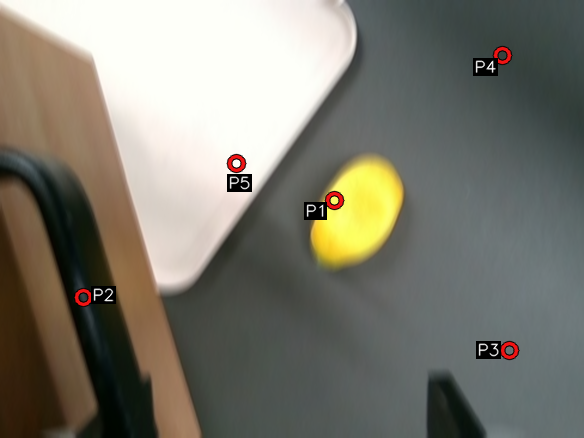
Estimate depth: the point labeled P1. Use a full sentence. The point labeled P1 appears at a camera distance of 325 mm.
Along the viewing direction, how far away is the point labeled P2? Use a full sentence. Looking through the camera, the point labeled P2 is about 111 mm away.
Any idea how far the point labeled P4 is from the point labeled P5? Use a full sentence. From the point labeled P4 to the point labeled P5 it is 219 mm.
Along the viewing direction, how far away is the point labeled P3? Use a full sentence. Looking through the camera, the point labeled P3 is about 353 mm away.
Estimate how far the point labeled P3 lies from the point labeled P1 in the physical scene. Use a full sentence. The direct distance between the point labeled P1 and the point labeled P3 works out to 185 mm.
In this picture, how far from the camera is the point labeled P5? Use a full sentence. The photo places the point labeled P5 at a depth of 373 mm.
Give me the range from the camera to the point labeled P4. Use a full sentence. In camera coordinates, the point labeled P4 has a depth of 339 mm.
